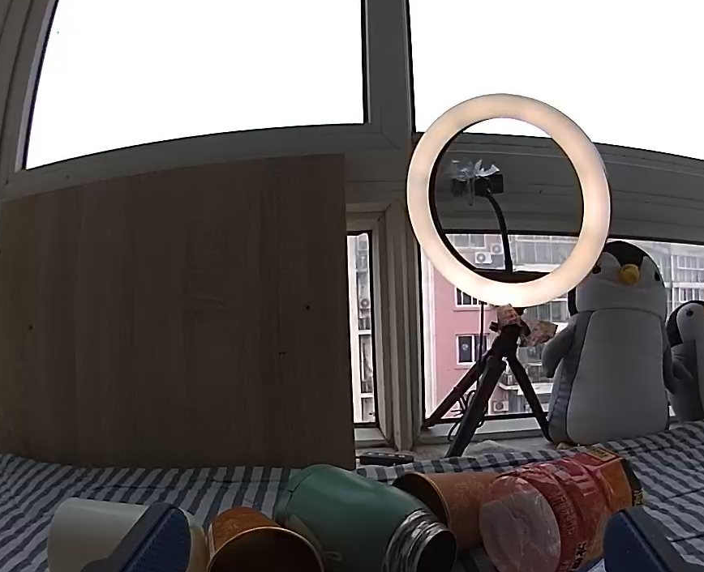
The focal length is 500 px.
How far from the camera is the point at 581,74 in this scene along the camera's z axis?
73.7 centimetres

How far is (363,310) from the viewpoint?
0.72m

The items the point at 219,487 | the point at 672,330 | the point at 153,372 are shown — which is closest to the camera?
the point at 219,487

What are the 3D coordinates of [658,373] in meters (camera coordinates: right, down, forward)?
(0.422, 0.109, 0.592)

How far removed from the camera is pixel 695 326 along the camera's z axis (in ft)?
2.09

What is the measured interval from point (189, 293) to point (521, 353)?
17.75 inches

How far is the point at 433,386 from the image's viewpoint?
71.1cm

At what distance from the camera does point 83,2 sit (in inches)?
29.02

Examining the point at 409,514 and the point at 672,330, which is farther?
the point at 672,330

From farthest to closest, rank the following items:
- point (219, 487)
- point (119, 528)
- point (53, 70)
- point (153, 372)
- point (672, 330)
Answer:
1. point (53, 70)
2. point (672, 330)
3. point (153, 372)
4. point (219, 487)
5. point (119, 528)

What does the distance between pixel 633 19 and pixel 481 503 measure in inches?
35.76

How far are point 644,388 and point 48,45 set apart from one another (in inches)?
45.02

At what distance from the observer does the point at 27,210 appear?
65.7 centimetres

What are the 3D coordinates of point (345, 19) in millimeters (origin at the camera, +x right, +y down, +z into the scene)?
(-19, -434, 727)

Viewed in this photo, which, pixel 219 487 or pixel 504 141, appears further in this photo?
pixel 504 141

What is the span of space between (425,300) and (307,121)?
319 millimetres

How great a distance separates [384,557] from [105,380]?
49.0cm

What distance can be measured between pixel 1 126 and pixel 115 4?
291 mm

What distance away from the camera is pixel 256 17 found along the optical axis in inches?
28.71

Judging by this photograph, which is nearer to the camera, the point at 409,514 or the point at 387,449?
the point at 409,514

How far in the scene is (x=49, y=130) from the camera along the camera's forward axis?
72.5 cm

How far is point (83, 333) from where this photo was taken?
24.44 inches

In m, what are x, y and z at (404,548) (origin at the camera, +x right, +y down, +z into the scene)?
(0.030, 0.158, 0.272)
